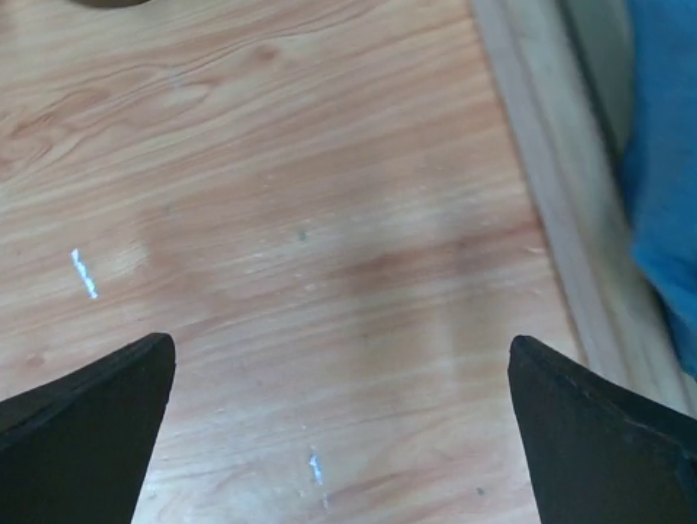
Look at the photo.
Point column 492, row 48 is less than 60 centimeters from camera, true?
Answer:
Yes.
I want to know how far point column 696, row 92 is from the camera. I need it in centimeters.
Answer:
14.5 centimeters.
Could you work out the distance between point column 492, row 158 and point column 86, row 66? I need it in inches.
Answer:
7.9 inches.
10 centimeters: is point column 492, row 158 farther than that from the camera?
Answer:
Yes.
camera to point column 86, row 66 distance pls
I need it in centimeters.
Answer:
28.3 centimeters.
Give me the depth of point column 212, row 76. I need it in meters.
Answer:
0.274 meters.
